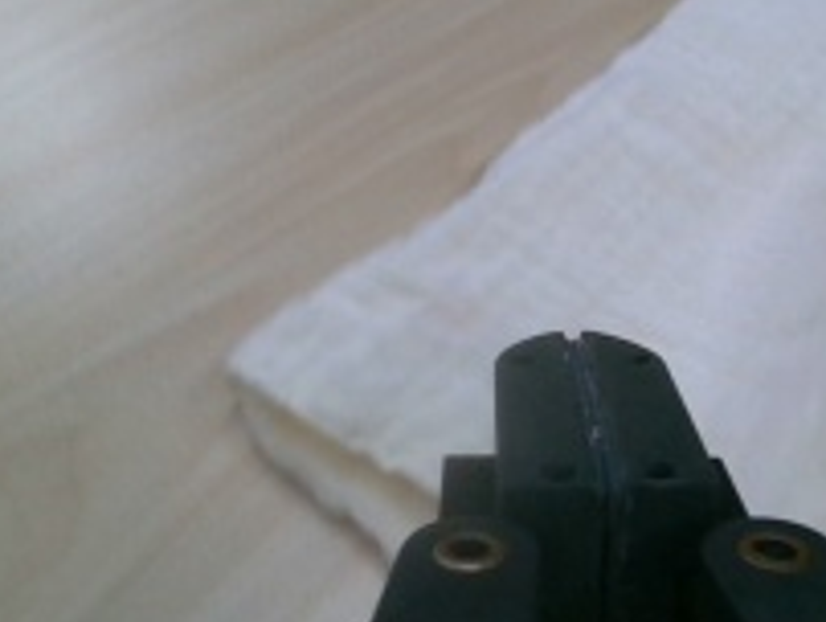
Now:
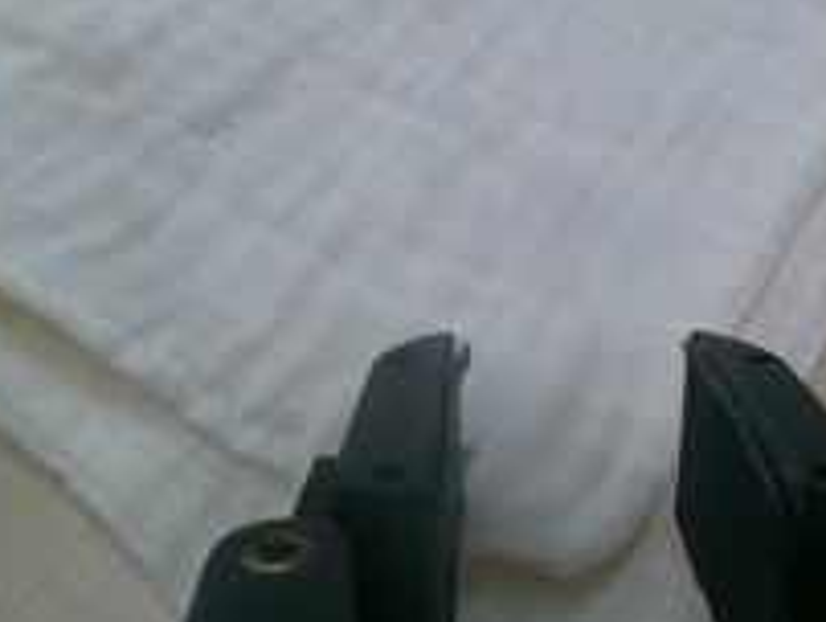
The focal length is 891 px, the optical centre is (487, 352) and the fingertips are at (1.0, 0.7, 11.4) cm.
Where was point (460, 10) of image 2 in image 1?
[698, 275]
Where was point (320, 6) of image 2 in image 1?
[603, 271]
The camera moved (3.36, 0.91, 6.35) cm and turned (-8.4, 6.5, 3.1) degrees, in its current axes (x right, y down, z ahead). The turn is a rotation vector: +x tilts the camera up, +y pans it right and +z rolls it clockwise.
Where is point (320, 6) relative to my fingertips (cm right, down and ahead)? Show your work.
In image 1: (603, 271)
Lens distortion: small
Corrected for the turn = (603, 271) rotated by (8.4, -6.5, -3.1) degrees = (495, 134)
Parallax in x = 495 - 320 = 175 px
Pixels from centre = 495 - 487 = 8 px
Depth = (focal length * move right - pixels from centre * move ahead) / parallax = (891 * 3.36 - 8 * 6.35) / 175 = (2993.76 - 50.8) / 175 = 2942.96 / 175 = 16.8 cm
Right of the camera = (x - centre x) * depth / focal length = (320 - 487) * 16.8 / 891 = -3.1 cm
Down from the camera = (y - centre y) * depth / focal length = (6 - 352) * 16.8 / 891 = -6.5 cm
From the fingertips = (right, down, depth) - fingertips = (-3.1, -6.5, 16.8) - (1.0, 0.7, 11.4) = (-4.1, -7.2, 5.4) cm
Between the fingers? no
